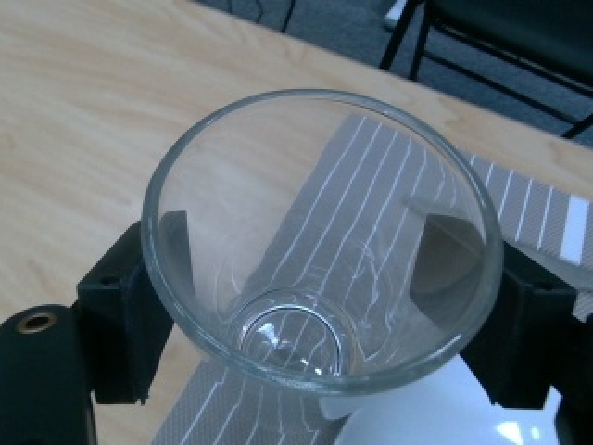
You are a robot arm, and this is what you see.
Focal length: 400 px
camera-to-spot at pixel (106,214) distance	23 cm
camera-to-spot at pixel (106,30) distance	31 cm
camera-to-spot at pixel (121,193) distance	24 cm
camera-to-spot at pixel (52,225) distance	22 cm
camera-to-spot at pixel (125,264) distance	8 cm
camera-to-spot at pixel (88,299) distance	7 cm
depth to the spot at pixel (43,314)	7 cm
